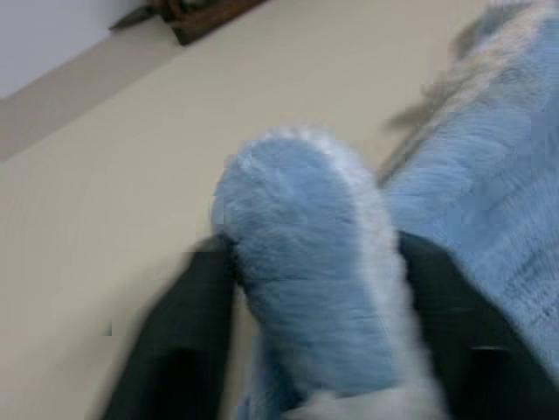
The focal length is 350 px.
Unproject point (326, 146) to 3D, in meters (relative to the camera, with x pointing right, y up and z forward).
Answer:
(0.012, 0.017, 0.090)

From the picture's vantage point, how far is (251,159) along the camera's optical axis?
0.295 feet

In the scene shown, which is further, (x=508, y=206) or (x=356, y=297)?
(x=508, y=206)

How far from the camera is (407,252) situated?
3.23 inches

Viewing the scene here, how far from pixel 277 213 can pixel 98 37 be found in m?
0.54

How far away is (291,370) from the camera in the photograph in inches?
3.18

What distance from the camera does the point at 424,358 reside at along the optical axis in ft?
0.23

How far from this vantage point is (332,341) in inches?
2.93

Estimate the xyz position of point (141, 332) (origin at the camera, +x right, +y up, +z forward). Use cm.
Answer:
(-2.8, -2.5, 7.0)

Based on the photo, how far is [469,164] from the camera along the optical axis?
0.11m

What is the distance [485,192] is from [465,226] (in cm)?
1.3

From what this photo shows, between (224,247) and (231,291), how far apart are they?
1.3 centimetres

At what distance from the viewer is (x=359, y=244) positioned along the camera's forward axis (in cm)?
7.7

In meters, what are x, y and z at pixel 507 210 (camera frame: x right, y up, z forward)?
(0.072, 0.000, 0.109)

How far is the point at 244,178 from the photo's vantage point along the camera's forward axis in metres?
0.09

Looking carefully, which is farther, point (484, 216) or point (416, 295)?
point (484, 216)

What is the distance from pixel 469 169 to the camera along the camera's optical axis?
0.11 meters

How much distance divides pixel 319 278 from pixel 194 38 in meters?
0.35

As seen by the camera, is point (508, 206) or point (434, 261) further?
point (508, 206)

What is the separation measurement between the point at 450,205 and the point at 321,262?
0.05 m

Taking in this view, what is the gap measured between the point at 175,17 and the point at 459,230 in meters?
0.37
